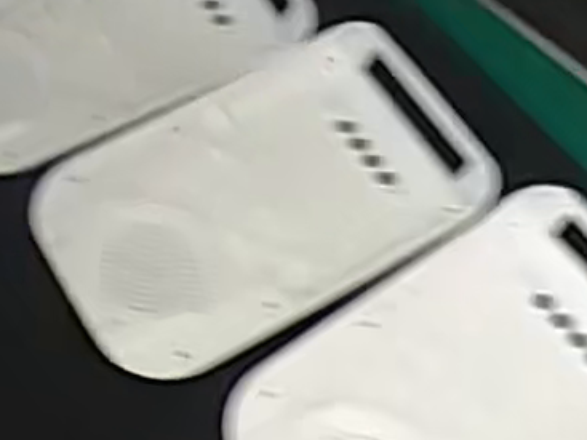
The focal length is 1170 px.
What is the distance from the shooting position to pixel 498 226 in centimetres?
44.5

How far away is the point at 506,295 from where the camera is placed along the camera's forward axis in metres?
0.438

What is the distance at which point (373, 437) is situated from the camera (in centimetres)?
41.2

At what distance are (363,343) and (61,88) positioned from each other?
0.515 feet

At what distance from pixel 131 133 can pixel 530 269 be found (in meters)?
0.156

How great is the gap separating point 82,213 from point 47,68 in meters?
0.072

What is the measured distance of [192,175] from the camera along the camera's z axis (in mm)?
448

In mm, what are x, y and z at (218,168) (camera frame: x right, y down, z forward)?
(-29, -20, 455)

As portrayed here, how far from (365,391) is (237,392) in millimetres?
46

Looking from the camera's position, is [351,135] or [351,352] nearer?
[351,352]

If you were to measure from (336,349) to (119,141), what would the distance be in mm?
115

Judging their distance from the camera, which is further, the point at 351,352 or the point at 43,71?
the point at 43,71

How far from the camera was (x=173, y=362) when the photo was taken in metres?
0.403

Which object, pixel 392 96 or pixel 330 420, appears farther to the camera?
pixel 392 96

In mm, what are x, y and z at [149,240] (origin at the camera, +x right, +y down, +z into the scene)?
(-53, 8, 432)

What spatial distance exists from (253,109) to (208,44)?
0.125 feet

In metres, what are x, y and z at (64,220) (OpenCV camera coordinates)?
(-0.084, 0.000, 0.427)

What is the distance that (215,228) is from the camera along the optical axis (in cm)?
43.9

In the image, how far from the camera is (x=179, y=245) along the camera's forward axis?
1.422ft

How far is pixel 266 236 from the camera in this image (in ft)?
1.447

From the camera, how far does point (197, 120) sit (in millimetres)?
458
